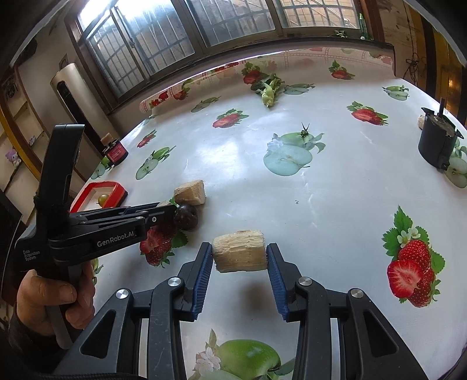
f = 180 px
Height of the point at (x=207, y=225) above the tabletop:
0 centimeters.
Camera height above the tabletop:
14 centimeters.
